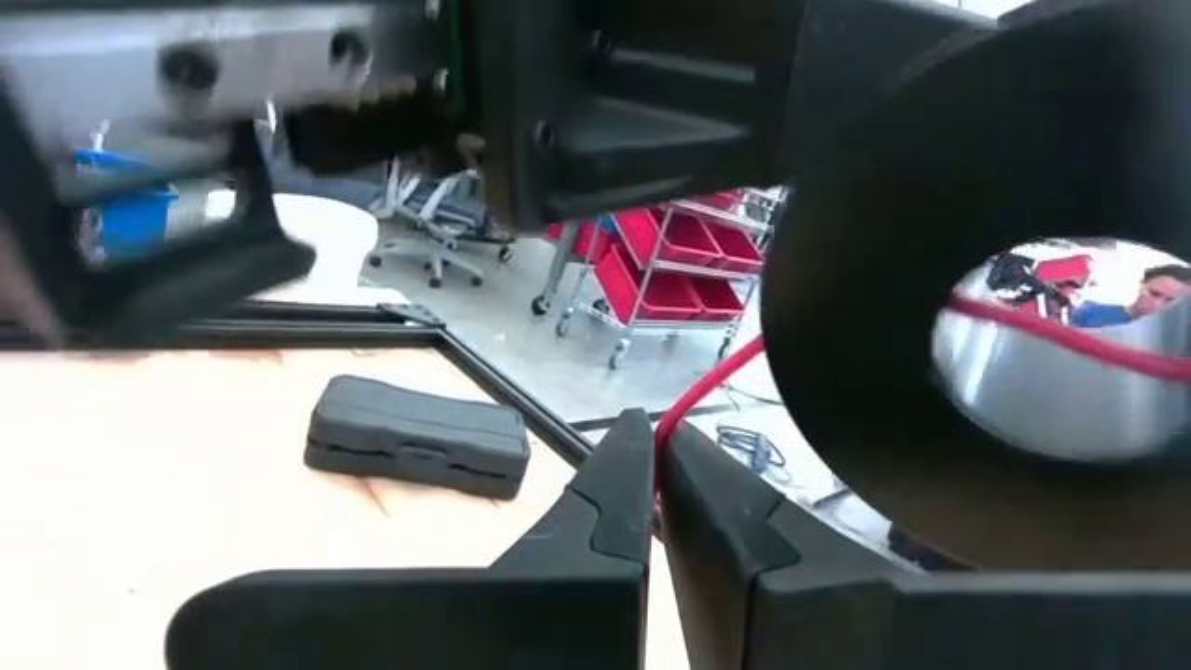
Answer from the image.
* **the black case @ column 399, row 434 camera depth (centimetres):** 43
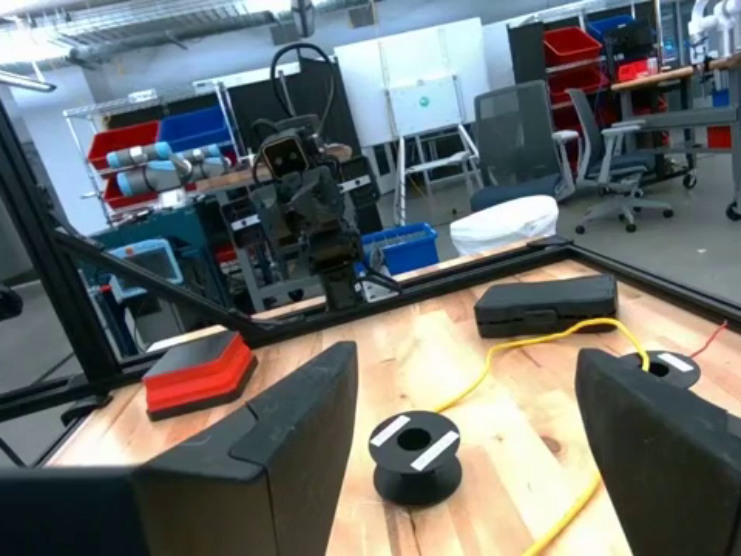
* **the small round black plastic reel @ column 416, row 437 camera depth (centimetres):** 38
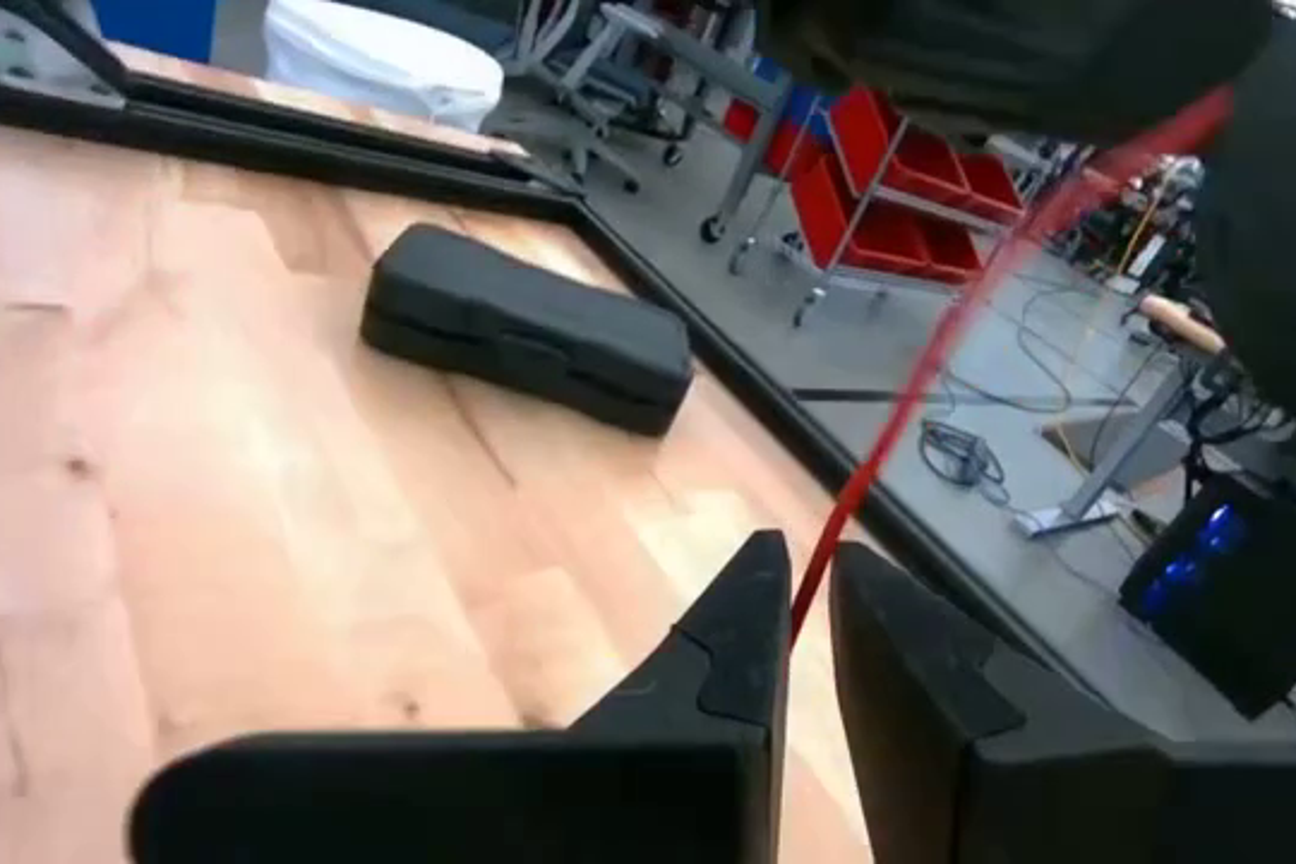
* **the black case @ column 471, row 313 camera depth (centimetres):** 36
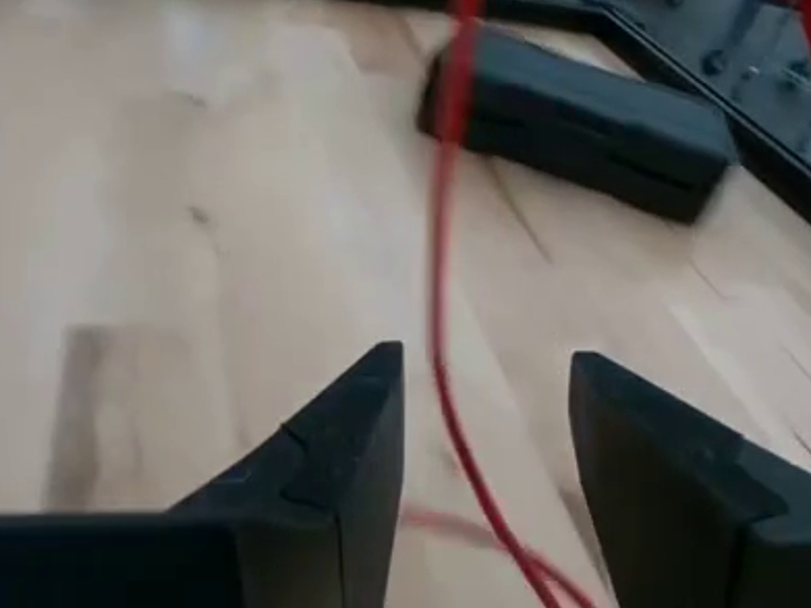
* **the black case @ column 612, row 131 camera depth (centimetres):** 32
